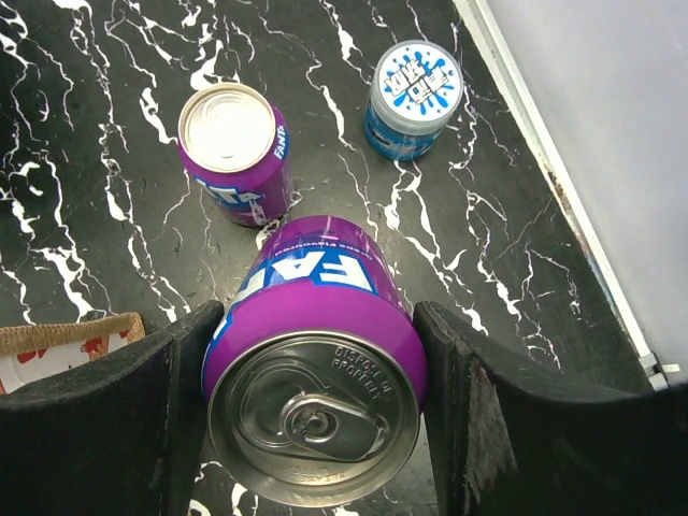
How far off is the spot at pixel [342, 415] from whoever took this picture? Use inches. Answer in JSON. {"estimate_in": 4.1}
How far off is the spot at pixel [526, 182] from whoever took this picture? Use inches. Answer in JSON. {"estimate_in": 14.4}
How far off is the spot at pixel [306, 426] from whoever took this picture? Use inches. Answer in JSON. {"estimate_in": 4.2}
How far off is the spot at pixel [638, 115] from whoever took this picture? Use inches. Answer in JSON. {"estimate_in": 12.6}
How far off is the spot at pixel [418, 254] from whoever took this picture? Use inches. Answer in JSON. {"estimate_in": 13.8}
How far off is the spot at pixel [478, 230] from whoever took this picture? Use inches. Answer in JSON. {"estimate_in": 14.0}
